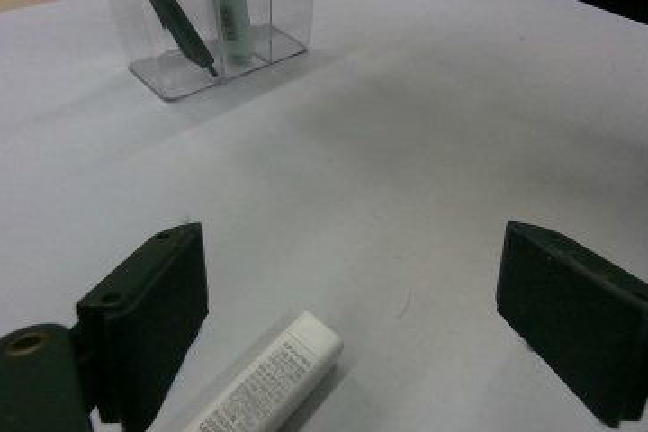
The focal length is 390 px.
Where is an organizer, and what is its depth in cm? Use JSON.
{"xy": [247, 33], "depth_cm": 25.9}
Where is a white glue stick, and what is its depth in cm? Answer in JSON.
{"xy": [251, 409], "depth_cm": 12.2}
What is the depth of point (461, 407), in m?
0.149
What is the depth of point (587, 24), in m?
0.413
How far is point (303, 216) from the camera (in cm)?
20.2
